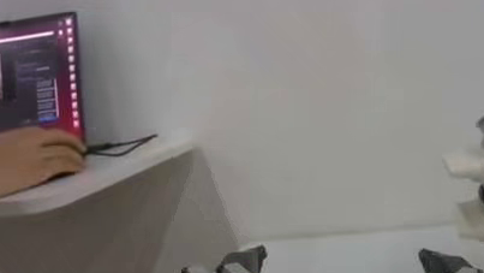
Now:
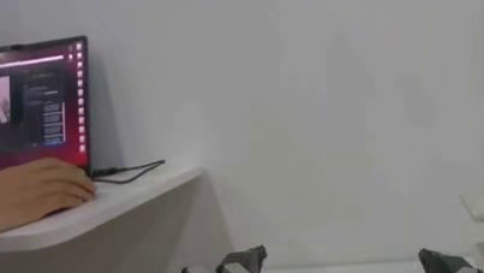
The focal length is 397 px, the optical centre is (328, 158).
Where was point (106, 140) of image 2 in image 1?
[99, 115]
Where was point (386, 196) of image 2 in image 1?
[376, 167]
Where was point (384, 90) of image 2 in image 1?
[374, 62]
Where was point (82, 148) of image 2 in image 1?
[76, 123]
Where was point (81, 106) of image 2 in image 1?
[73, 82]
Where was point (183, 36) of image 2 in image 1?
[172, 10]
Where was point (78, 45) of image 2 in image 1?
[68, 20]
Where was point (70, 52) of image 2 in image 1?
[60, 28]
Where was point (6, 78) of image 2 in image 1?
out of view
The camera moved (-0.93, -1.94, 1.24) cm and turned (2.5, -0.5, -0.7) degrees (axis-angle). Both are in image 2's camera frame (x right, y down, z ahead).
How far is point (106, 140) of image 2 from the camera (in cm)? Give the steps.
In image 1: (99, 115)
Lens distortion: small
Corrected for the turn = (99, 115) rotated by (-2.5, 0.5, 0.7) degrees = (105, 130)
Disparity in y = 130 − 140 = -10 px
Pixels from centre = 130 − 158 = -28 px
Depth = (focal length × move down − pixels from centre × move ahead) ÷ disparity = (397 × (-1.94) − (-28) × 1.24) ÷ (-10) = (-770.18 − (-34.72)) ÷ (-10) = -735.46 ÷ (-10) = 73.5 cm
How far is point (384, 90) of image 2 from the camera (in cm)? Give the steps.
In image 1: (374, 62)
Lens distortion: small
Corrected for the turn = (374, 62) rotated by (-2.5, 0.5, 0.7) degrees = (378, 81)
Disparity in y = 81 − 90 = -9 px, too small to triangulate
Estimated depth ≈ 66.1 cm
